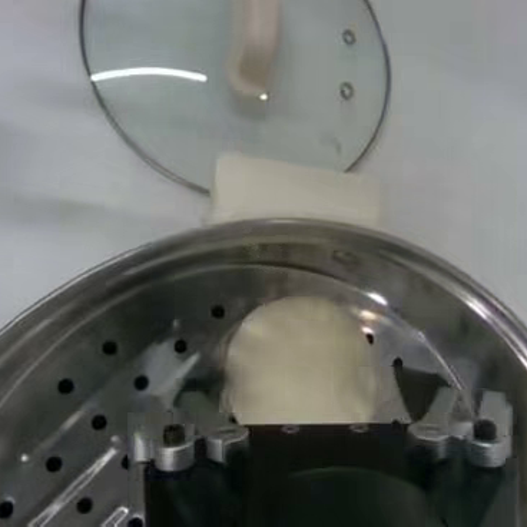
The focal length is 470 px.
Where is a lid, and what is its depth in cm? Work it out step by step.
Position in the image: (165, 46)
Edges: (98, 95), (387, 95)
Size in the image = 387 - 98 = 289 px
True size ~ 26.7 cm
Depth = focal length * true size / size in the image = 470 * 26.7 / 289 = 43.4 cm
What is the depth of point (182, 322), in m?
0.23
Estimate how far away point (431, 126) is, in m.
0.48
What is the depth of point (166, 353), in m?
0.24
